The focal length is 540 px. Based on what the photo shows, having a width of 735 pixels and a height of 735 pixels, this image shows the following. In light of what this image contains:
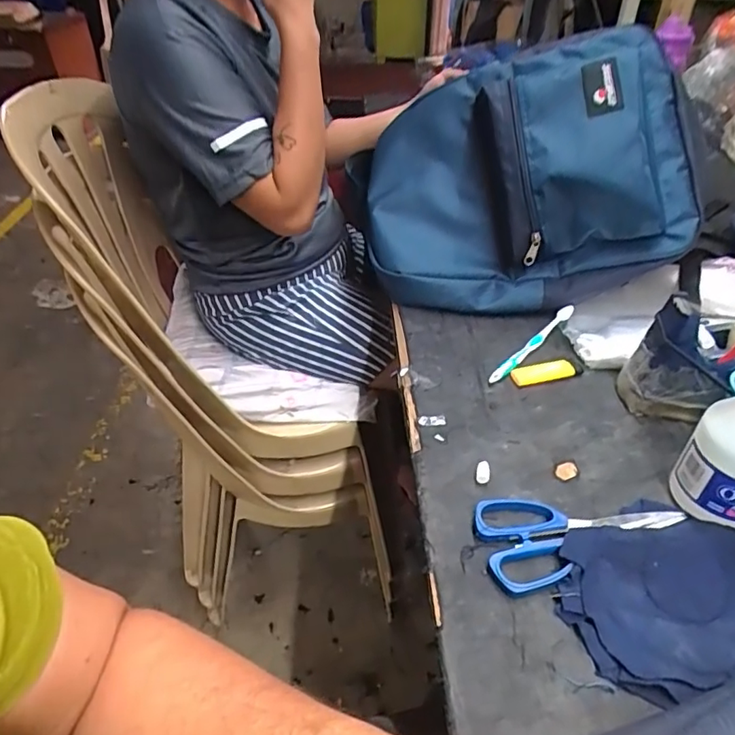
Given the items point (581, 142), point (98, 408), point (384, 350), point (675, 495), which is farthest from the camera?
point (98, 408)

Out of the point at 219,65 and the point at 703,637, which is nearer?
the point at 703,637

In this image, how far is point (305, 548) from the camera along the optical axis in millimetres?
1397

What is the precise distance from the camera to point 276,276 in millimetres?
847

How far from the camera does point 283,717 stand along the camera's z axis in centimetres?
26.2

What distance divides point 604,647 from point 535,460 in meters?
0.18

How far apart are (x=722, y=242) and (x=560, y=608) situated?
0.72m

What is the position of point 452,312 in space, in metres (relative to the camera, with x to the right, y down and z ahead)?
(0.111, -0.071, 0.712)

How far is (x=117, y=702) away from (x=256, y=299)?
1.996 feet

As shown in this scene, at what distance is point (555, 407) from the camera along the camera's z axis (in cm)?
57.9

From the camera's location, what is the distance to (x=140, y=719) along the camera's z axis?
0.29 meters

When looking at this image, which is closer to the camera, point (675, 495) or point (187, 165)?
point (675, 495)

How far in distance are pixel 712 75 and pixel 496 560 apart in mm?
1209

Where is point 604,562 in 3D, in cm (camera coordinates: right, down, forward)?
(18.7, 15.4, 43.1)

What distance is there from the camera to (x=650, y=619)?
1.308ft

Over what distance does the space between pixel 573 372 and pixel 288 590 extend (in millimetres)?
997

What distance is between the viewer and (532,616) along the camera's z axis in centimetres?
40.8

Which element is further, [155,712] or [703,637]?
[703,637]

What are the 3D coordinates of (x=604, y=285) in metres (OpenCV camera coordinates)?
(0.299, -0.103, 0.686)

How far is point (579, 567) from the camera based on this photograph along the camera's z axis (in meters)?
0.43

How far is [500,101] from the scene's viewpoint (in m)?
0.65

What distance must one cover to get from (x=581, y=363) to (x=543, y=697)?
367 mm

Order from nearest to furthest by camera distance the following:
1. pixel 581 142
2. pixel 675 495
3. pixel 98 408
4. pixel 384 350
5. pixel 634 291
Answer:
1. pixel 675 495
2. pixel 581 142
3. pixel 634 291
4. pixel 384 350
5. pixel 98 408
